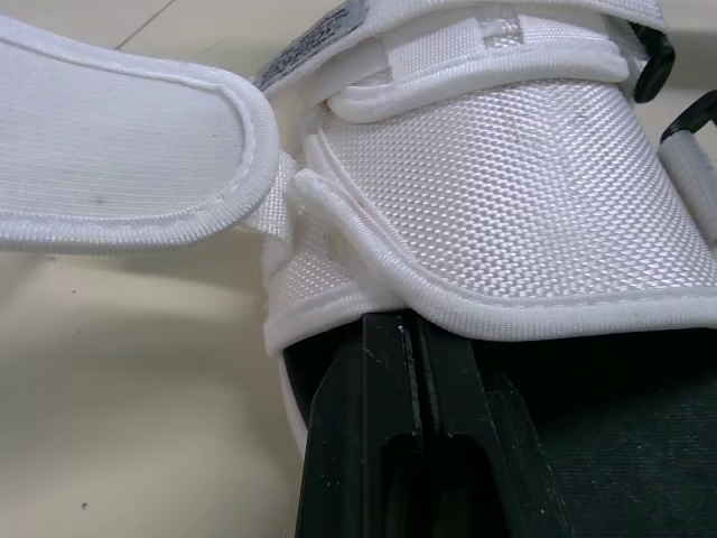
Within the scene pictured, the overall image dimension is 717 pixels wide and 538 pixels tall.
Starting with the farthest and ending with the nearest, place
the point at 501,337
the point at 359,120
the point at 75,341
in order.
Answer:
1. the point at 75,341
2. the point at 359,120
3. the point at 501,337

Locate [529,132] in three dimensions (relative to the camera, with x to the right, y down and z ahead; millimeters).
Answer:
(32, -26, 83)

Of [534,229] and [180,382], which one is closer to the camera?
[534,229]

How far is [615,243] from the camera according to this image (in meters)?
0.074

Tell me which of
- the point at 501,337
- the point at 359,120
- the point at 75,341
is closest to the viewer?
the point at 501,337

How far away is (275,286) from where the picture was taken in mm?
96

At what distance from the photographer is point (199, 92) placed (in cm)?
9.0

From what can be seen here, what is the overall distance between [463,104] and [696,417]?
0.077 metres

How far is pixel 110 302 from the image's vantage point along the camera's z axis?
0.419 feet

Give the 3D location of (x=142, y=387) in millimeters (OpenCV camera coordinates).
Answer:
(-54, 30, 110)

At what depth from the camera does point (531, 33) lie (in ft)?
0.285

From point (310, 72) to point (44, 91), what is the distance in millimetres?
50

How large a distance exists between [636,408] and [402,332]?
0.170 ft

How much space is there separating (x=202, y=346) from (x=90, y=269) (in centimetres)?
5.1

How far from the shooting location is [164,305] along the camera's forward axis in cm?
12.6

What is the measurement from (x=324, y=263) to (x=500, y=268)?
3.3cm

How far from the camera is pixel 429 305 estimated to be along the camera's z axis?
70 mm

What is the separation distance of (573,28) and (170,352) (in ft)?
0.393

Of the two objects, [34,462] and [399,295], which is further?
[34,462]

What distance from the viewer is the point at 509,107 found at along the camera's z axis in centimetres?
8.5

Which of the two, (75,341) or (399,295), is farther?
(75,341)

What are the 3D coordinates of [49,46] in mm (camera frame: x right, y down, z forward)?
(-59, -42, 83)

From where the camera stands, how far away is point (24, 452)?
0.333 ft
